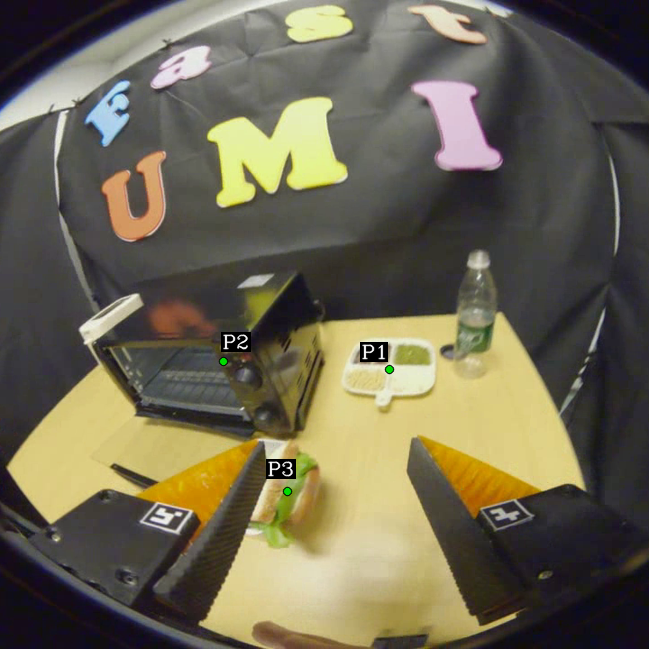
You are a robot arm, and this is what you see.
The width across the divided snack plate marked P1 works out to 6.2 inches.
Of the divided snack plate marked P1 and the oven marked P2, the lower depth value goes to the oven.
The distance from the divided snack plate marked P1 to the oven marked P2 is 11.2 inches.
